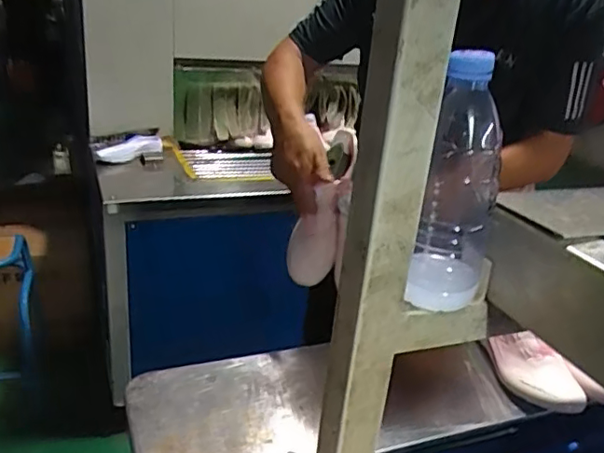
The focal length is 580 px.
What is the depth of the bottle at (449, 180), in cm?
46.0
